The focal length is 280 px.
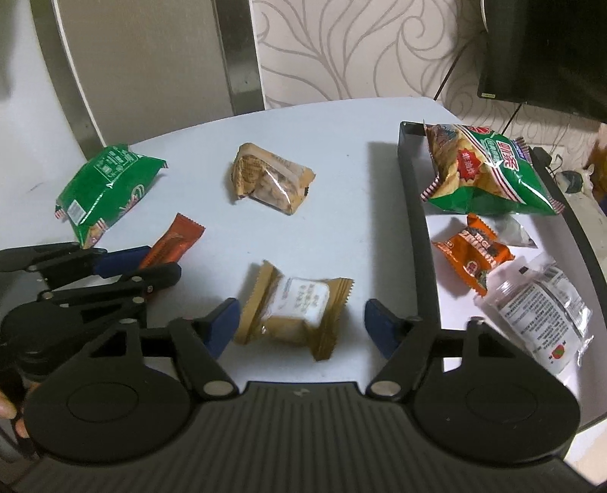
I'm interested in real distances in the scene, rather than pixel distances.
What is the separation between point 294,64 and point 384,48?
0.18 m

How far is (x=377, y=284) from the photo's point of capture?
0.19m

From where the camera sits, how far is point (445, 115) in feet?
1.22

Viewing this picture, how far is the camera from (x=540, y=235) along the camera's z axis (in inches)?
8.05

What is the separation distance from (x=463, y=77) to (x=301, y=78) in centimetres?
37.5

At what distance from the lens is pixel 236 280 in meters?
0.20

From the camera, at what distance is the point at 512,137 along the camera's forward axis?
629mm

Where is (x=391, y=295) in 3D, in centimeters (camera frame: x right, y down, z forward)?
(6.2, 4.0, 18.6)

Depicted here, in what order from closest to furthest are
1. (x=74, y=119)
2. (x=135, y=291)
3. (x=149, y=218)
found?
(x=135, y=291), (x=149, y=218), (x=74, y=119)

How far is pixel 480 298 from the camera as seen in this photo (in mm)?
173

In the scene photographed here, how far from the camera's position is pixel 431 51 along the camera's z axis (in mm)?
448

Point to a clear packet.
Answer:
[538,307]

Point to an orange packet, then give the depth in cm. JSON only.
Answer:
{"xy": [474, 254], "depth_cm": 17.4}

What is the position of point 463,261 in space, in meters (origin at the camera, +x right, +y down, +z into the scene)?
(0.115, 0.017, 0.179)

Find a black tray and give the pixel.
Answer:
[417,227]

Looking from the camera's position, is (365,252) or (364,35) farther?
(364,35)

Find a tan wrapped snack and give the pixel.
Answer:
[296, 307]

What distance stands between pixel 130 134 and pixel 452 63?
0.68 meters

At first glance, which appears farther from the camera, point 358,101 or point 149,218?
point 358,101

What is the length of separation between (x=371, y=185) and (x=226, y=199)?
0.457ft

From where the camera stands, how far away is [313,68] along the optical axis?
0.47 m

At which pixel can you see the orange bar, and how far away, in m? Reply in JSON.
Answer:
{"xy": [174, 242], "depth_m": 0.215}
